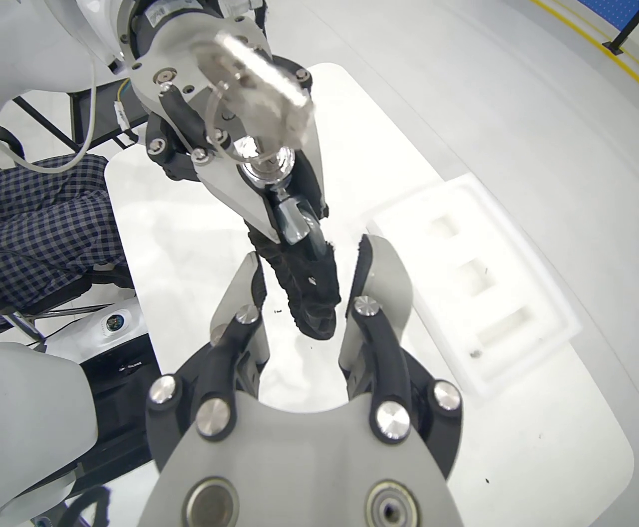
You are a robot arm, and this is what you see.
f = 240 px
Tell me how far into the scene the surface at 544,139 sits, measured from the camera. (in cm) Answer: 122.7 centimetres
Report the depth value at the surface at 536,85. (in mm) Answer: 1365 millimetres
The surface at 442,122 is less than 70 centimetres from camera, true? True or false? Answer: false
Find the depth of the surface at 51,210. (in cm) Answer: 54.0 centimetres
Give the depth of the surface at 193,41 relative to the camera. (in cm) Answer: 11.7 centimetres
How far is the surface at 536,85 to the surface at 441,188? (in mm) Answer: 1819 millimetres
